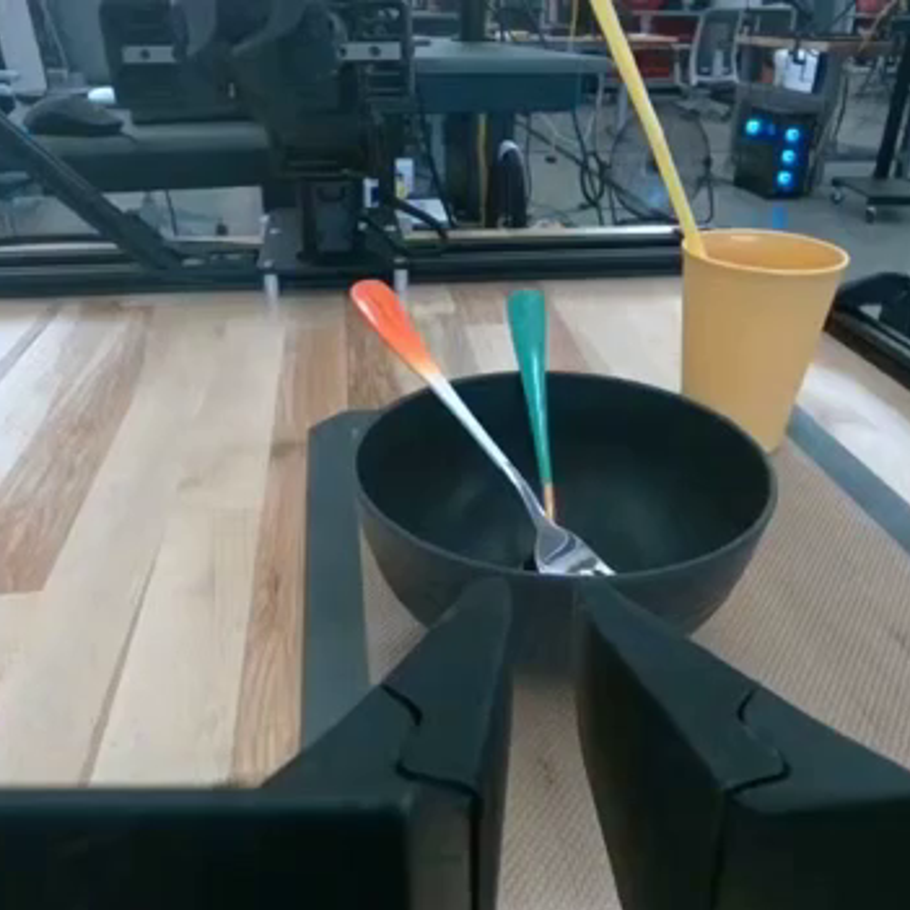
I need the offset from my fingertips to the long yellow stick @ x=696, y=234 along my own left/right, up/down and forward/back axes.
I'd say 10.3 cm right, 2.0 cm up and 33.0 cm forward.
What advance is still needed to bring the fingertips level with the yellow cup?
30.2 cm in the pointing direction.
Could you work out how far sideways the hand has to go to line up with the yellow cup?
Roughly 12.7 cm right for the yellow cup.
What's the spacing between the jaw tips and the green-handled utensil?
I'd put it at 26.8 cm.
